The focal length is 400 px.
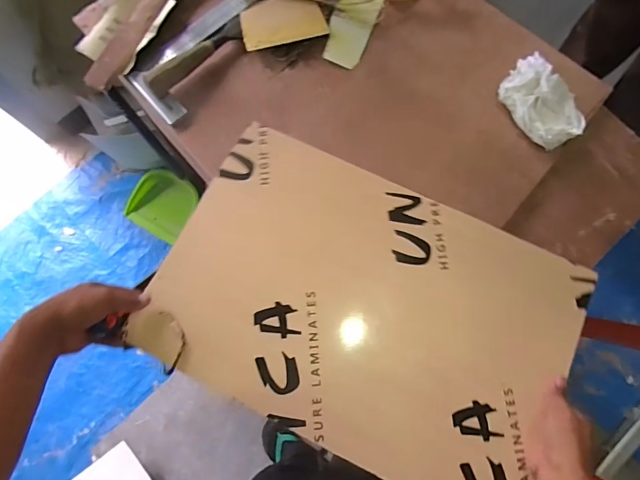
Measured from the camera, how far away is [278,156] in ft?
2.080

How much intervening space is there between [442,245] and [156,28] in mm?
597

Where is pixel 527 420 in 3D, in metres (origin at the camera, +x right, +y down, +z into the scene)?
(0.272, 0.237, 0.521)

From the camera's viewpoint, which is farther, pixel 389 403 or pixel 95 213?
pixel 95 213

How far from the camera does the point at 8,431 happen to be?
364 millimetres

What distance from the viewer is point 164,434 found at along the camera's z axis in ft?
4.226

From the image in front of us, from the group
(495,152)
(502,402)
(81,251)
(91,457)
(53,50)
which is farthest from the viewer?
(81,251)

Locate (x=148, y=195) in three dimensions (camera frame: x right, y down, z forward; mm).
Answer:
(-612, -158, 1452)

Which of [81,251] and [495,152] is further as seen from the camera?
[81,251]

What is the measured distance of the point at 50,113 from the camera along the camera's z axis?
1.369 meters

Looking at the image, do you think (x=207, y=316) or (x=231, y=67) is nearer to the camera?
(x=207, y=316)

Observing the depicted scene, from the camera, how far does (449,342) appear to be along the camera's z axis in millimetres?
551

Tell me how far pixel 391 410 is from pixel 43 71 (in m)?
1.229

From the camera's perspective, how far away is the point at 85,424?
4.139 ft

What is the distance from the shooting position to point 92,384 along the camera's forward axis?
1.298 metres

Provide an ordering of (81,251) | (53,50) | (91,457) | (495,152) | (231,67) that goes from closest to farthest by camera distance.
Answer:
(495,152) < (231,67) < (53,50) < (91,457) < (81,251)

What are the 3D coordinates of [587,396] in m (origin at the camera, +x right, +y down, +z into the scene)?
(0.865, 0.507, 1.283)

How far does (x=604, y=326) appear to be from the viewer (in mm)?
820

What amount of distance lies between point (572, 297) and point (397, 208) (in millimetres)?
279

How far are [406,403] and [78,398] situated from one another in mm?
1190

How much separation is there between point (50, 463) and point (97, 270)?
24.44 inches

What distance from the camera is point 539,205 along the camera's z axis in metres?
0.656

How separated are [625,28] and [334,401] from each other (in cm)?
95.3
